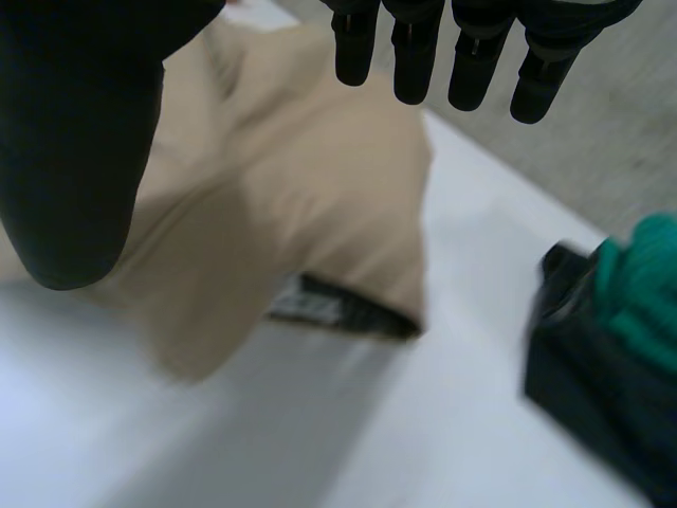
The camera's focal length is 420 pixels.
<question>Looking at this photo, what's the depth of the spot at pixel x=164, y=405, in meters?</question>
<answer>Estimated at 0.20 m.</answer>
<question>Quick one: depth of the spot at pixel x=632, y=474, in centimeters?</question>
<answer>Roughly 27 cm.</answer>
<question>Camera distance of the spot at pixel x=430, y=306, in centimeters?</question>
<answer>The spot at pixel x=430, y=306 sits about 33 cm away.</answer>
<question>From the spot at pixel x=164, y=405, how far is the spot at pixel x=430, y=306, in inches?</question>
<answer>8 in or so.</answer>
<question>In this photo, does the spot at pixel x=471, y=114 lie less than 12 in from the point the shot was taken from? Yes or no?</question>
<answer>No</answer>
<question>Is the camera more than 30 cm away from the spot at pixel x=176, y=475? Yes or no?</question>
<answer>No</answer>
